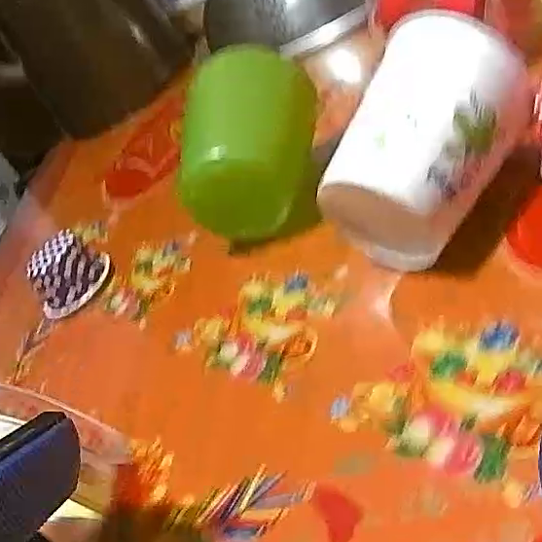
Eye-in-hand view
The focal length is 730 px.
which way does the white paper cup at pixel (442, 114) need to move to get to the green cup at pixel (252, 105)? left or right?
left
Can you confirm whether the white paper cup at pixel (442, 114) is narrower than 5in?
yes
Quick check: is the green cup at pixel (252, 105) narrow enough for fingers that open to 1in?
no
